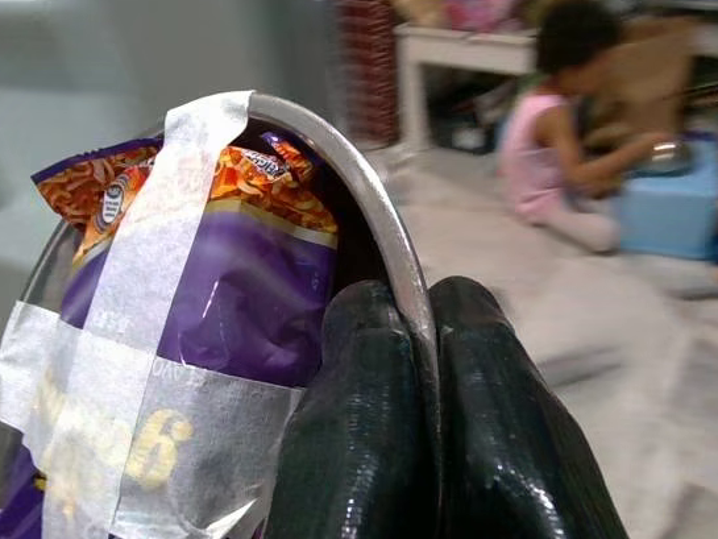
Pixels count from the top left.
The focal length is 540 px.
**Question:** Need depth of the spot at (223, 435) from the camera. Use mm.
**Answer:** 104

**Question:** Estimate depth: the purple snack packet located at (231, 289). Use mm.
**Answer:** 108

**Question:** camera to the spot at (73, 339) distance pls
Use mm.
**Answer:** 126

